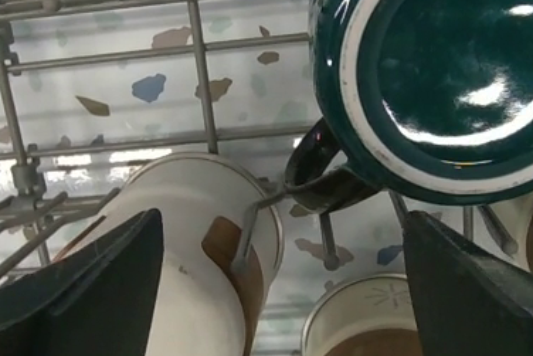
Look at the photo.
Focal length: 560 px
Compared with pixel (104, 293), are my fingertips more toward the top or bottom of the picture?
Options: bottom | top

top

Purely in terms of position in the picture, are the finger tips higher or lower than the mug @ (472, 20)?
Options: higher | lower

lower

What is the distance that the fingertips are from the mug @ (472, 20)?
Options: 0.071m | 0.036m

0.071m

